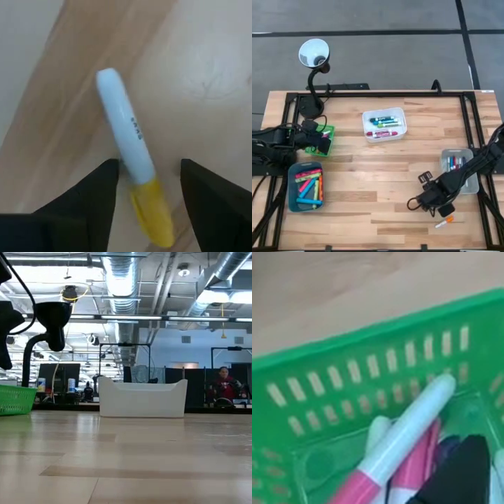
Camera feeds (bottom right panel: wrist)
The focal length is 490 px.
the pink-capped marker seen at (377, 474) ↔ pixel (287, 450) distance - 4.5 cm.
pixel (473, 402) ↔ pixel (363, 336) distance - 6.9 cm.
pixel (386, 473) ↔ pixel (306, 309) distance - 9.5 cm.
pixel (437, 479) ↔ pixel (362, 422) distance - 12.9 cm.
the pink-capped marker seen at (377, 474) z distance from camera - 18.1 cm.
